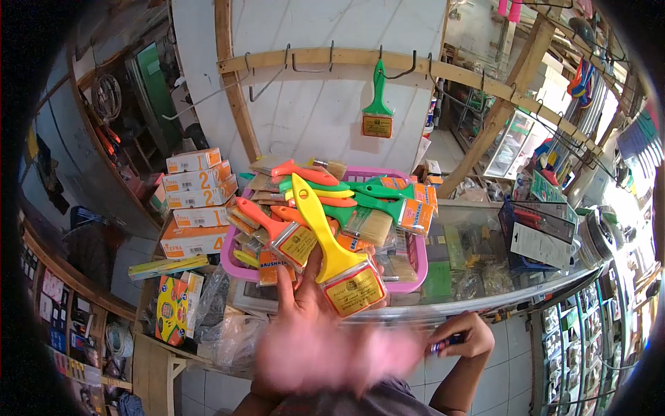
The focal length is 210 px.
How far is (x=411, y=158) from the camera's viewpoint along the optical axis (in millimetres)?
612

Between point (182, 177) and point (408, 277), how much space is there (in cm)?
67.1

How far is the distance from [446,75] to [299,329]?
55.1 centimetres

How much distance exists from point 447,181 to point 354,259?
612 millimetres

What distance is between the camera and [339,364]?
0.678 ft

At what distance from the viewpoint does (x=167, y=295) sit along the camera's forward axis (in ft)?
1.34

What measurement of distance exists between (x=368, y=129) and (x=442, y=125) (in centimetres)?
314.3

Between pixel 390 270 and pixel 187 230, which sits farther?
pixel 187 230

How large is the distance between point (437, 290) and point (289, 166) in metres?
0.59

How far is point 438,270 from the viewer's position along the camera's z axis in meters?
0.66

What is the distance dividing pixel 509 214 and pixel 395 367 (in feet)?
1.96

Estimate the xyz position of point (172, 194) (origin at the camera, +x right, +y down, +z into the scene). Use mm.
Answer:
(-558, -58, 526)

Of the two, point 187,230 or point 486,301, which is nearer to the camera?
point 486,301

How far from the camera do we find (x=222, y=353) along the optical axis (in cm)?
38.6

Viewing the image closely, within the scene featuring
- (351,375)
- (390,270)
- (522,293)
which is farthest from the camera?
(522,293)

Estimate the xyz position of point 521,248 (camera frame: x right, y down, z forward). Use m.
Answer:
(0.504, 0.102, 0.443)

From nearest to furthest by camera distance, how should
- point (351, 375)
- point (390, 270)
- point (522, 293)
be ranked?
1. point (351, 375)
2. point (390, 270)
3. point (522, 293)

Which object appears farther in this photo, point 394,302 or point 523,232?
point 394,302

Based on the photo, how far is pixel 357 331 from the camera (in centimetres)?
23.4

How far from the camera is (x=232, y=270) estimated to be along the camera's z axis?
363 mm

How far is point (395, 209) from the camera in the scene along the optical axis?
1.370 feet

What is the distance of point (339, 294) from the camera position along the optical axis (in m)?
0.26

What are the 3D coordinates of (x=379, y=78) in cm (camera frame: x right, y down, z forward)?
(7.4, -28.3, 38.0)
